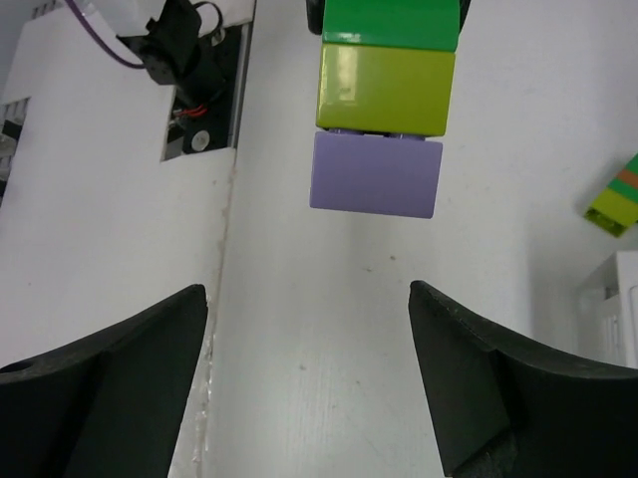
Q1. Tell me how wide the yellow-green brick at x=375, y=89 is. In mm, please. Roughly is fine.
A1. 19

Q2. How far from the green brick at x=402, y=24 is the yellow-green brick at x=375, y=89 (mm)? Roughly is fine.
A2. 16

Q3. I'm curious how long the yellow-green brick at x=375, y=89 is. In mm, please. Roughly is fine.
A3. 31

